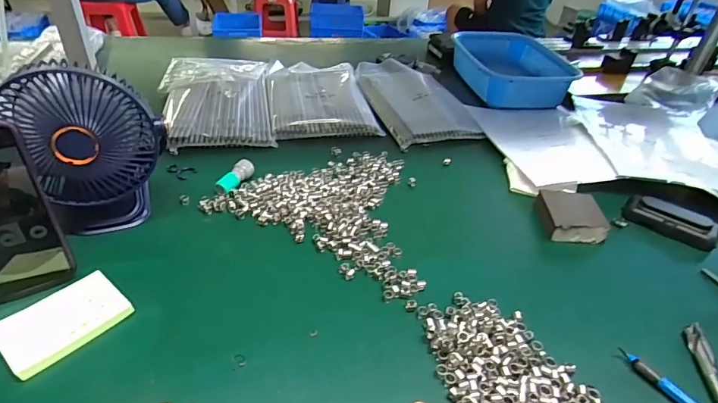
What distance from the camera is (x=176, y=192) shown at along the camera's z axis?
1.861 ft

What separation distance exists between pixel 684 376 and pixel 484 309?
0.636 ft

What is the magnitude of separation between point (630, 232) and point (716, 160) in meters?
0.35

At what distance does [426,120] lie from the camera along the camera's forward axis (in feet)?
2.49

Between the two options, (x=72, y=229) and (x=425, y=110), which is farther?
(x=425, y=110)

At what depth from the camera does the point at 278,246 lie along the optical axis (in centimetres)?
50.4

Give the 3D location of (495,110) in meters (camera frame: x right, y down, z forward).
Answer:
(0.288, -0.193, 0.909)

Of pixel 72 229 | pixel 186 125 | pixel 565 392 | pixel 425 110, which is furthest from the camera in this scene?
pixel 425 110

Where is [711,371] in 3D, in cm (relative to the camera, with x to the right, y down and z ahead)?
(32.1, 15.5, 39.2)

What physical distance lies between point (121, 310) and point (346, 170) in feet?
1.13

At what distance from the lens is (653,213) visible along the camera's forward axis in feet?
1.90

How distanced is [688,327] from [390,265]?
0.31 m

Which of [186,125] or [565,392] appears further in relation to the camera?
[186,125]

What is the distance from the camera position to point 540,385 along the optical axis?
14.48 inches

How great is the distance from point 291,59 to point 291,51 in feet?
0.15

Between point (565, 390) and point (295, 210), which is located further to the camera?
point (295, 210)

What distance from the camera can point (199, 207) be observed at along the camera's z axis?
544 mm

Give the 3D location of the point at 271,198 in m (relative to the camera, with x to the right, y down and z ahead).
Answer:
(-0.114, -0.004, 0.563)

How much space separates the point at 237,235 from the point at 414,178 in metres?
0.26

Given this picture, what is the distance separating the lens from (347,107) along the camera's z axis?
77.8 cm

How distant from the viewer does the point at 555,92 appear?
878 mm

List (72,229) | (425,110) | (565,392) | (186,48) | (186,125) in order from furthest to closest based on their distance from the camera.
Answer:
(186,48) > (425,110) > (186,125) > (72,229) > (565,392)

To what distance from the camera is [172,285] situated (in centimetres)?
44.9
